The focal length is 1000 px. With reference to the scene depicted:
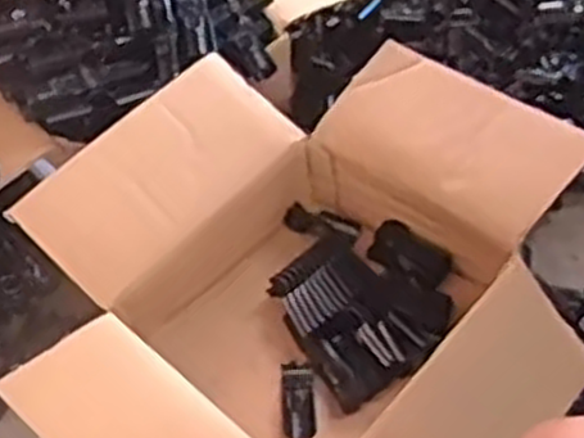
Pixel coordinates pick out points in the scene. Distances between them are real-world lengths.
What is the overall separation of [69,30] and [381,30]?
385 mm

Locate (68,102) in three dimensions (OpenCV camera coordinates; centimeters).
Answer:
(-24.1, -12.6, 106.9)

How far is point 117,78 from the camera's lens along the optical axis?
106.7 cm

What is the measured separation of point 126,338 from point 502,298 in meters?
0.34

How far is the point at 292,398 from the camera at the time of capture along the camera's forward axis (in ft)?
3.15

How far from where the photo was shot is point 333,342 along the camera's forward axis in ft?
3.25

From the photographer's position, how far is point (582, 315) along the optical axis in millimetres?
1041

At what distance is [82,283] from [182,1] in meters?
0.35

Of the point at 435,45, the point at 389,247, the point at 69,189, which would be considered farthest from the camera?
the point at 435,45

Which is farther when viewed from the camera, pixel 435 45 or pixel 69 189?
pixel 435 45

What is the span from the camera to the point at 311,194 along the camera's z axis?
1119 millimetres

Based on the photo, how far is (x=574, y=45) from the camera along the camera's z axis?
129.2 cm

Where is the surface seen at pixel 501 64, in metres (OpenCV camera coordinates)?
(0.249, -0.184, 1.250)

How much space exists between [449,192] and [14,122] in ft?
1.54

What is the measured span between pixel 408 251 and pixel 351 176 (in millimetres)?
101

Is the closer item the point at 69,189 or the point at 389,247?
the point at 69,189

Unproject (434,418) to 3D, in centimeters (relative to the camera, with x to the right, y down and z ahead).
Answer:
(12.3, 17.3, 87.3)

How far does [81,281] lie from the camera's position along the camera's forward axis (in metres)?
0.94

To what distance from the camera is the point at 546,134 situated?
97.7cm

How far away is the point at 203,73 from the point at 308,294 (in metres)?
0.25

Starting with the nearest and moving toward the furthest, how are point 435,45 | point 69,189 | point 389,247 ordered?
point 69,189
point 389,247
point 435,45

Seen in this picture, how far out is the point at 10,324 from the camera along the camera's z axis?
102.2 centimetres
